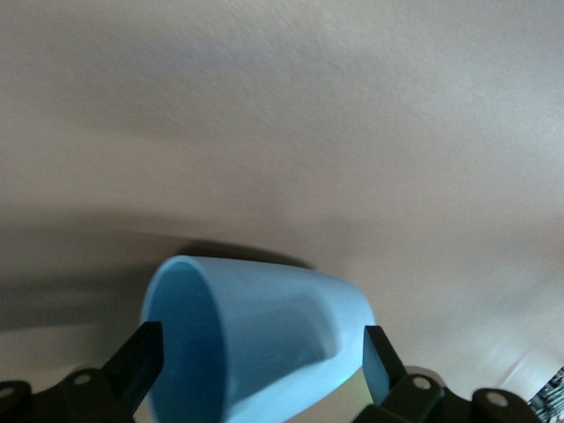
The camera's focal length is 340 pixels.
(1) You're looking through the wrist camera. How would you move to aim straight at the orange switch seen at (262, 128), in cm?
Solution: I can't spot any orange switch.
